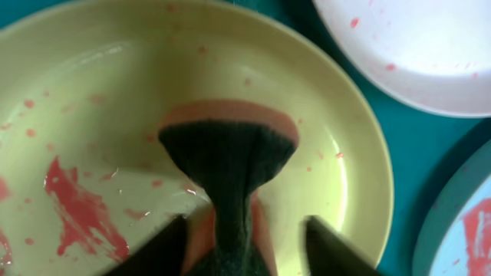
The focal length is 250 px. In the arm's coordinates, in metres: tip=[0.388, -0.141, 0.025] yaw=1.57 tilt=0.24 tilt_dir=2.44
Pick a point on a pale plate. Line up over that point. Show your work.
Pale plate: at (453, 251)
Going straight down, the gripper lands at: (244, 226)
Offset right in the image ≈ 0.130 m
Offset up in the image ≈ -0.046 m
Image right, in the arm's axes = (cos(yaw), sin(yaw)) = (cos(1.57), sin(1.57)) = (0.001, 1.000)
Image up, in the arm's axes = (-sin(yaw), cos(yaw)) = (-1.000, 0.001)
Move = offset right × image right + offset up × image up = 0.130 × (0.001, 1.000) + (-0.046) × (-1.000, 0.001) = (0.046, 0.130) m
Target = tip + move = (0.388, -0.141) + (0.046, 0.130) = (0.434, -0.011) m
Length of the move = √(0.046² + 0.130²) = 0.138 m
Lined up before the move (within 0.02 m)? 0.138 ≥ 0.02, so no
